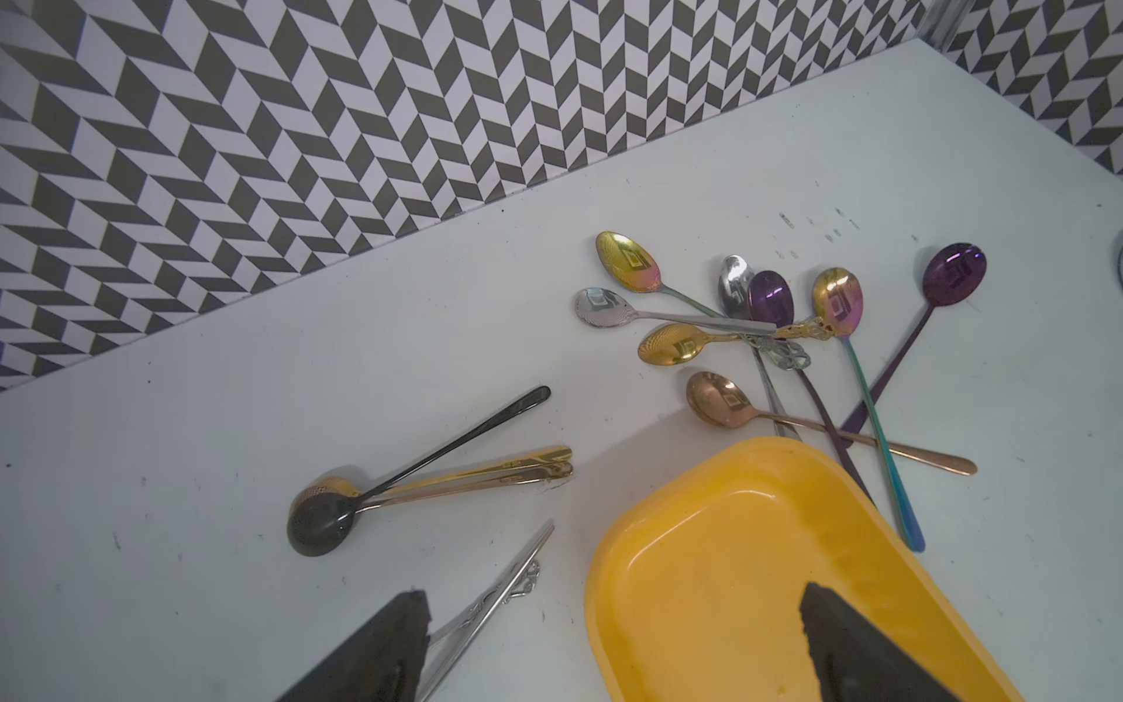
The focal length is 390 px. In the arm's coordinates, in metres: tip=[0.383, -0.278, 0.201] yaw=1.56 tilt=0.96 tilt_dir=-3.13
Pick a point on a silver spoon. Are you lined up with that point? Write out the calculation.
Silver spoon: at (503, 587)
Spot straight below the gripper: (603, 594)
Offset right in the picture ≈ -0.068 m
Offset up in the picture ≈ 0.004 m
Picture right, in the arm's axes = (cos(yaw), sin(yaw)) = (cos(1.56), sin(1.56)) = (0.011, 1.000)
Picture up, in the arm's axes = (-sin(yaw), cos(yaw)) = (-1.000, 0.011)
Move = offset right × picture right + offset up × picture up = -0.068 × (0.011, 1.000) + 0.004 × (-1.000, 0.011) = (-0.005, -0.068) m
Goal = tip + move = (0.383, -0.278) + (-0.005, -0.068) = (0.378, -0.346) m
Length of the move = √((-0.005)² + (-0.068)²) = 0.068 m
Lined up (within 0.02 m)? 0.068 ≥ 0.02, so no
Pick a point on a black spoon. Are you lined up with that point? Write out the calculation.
Black spoon: at (419, 464)
Spot straight below the gripper: (603, 594)
Offset right in the picture ≈ -0.142 m
Offset up in the picture ≈ 0.084 m
Picture right, in the arm's axes = (cos(yaw), sin(yaw)) = (cos(1.56), sin(1.56)) = (0.011, 1.000)
Picture up, in the arm's axes = (-sin(yaw), cos(yaw)) = (-1.000, 0.011)
Move = offset right × picture right + offset up × picture up = -0.142 × (0.011, 1.000) + 0.084 × (-1.000, 0.011) = (-0.086, -0.141) m
Goal = tip + move = (0.383, -0.278) + (-0.086, -0.141) = (0.297, -0.419) m
Length of the move = √((-0.086)² + (-0.141)²) = 0.165 m
Lined up (within 0.02 m)? 0.165 ≥ 0.02, so no
